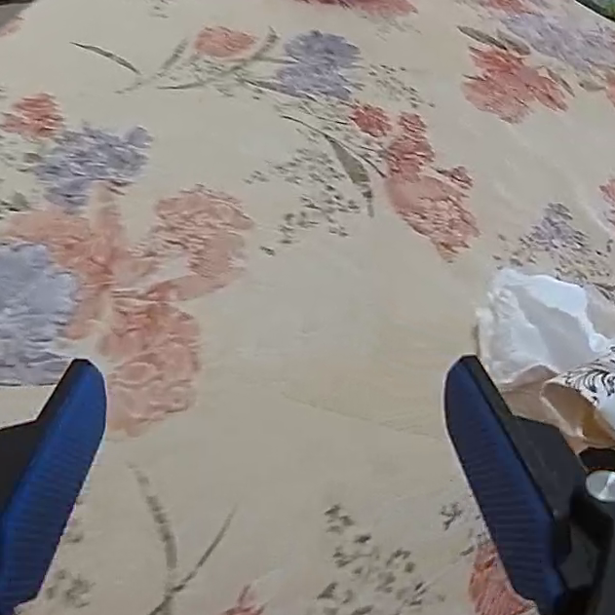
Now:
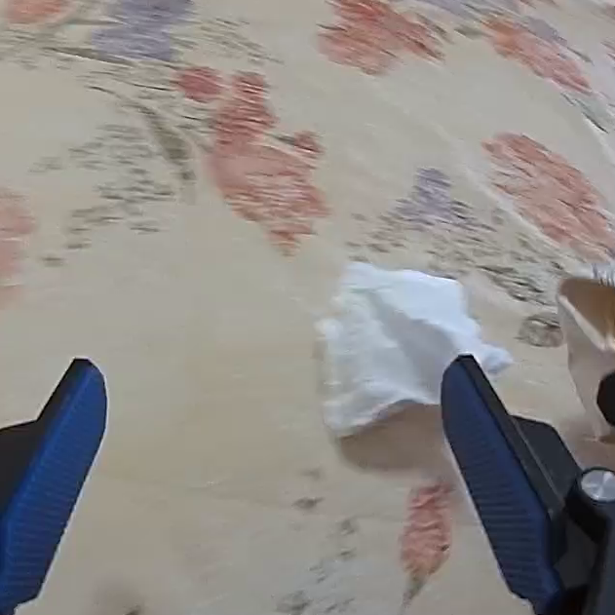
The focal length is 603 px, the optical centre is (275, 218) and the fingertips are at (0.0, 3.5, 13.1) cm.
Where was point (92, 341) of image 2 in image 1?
[304, 311]
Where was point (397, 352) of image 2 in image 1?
[535, 332]
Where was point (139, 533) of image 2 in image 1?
[343, 450]
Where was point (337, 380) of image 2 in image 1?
[488, 352]
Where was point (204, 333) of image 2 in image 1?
[388, 312]
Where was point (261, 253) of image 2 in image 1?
[430, 258]
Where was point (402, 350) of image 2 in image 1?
[539, 331]
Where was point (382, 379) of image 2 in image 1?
[524, 350]
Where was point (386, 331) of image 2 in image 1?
[528, 317]
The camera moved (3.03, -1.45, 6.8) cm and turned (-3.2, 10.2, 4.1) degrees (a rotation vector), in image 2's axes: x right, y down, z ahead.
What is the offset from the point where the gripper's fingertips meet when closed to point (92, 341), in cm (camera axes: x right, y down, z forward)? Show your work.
Match in image 1: (304, 311)
Lens distortion: too large to triangulate
Depth: about 19.3 cm
Right of the camera: about -6.2 cm
Down from the camera: about 4.1 cm
Offset = (right, down, depth) - fingertips = (-6.2, 4.1, 19.3) - (0.0, 3.5, 13.1) = (-6.2, 0.6, 6.2) cm
Is that point where the fingertips would close? no
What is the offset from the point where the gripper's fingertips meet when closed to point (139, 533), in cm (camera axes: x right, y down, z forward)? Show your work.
Match in image 1: (343, 450)
Lens distortion: too large to triangulate
Depth: about 14.9 cm
Right of the camera: about -3.8 cm
Down from the camera: about 8.8 cm
Offset = (right, down, depth) - fingertips = (-3.8, 8.8, 14.9) - (0.0, 3.5, 13.1) = (-3.8, 5.3, 1.8) cm
Is that point where the fingertips would close? no
